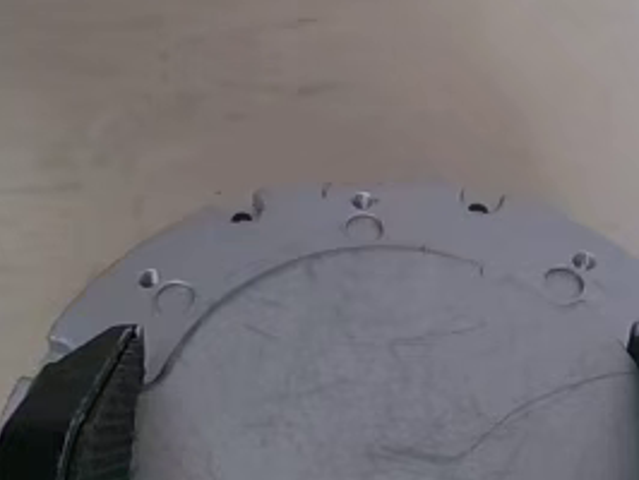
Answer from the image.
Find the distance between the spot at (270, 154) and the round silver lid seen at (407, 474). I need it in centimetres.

roughly 8.0 centimetres

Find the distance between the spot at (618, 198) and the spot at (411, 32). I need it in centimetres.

roughly 5.2 centimetres

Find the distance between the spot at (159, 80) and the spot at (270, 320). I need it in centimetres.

roughly 8.0 centimetres

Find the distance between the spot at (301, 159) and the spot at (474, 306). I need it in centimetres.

roughly 6.1 centimetres

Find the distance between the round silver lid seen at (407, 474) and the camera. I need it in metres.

roughly 0.095 metres

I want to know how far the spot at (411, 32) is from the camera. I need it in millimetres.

roughly 180 millimetres

